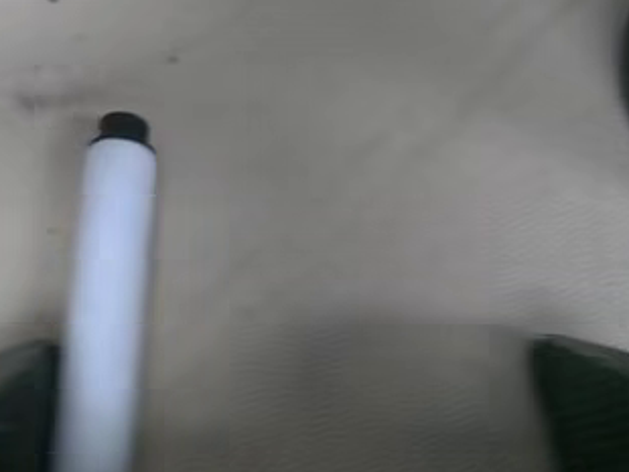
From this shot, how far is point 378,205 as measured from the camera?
0.370 ft

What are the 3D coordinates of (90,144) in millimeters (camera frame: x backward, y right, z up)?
(-105, -30, 12)

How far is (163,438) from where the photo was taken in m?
0.09

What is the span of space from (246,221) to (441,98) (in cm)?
3.6

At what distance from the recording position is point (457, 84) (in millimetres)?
124

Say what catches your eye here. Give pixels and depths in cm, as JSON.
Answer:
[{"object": "marker", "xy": [98, 394], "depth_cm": 8.9}]

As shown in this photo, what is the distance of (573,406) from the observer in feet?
0.31

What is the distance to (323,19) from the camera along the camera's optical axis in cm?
12.6

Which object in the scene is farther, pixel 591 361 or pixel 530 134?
pixel 530 134

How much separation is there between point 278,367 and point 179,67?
0.159 ft

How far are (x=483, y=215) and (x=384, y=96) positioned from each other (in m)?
0.02

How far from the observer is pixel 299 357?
3.98 inches

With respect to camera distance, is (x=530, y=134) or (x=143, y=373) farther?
(x=530, y=134)

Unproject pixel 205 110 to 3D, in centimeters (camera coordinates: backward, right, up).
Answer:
(-11.6, -1.6, 1.8)

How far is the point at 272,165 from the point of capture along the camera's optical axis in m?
0.11

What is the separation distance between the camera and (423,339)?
0.343ft

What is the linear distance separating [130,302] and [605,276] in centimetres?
6.4
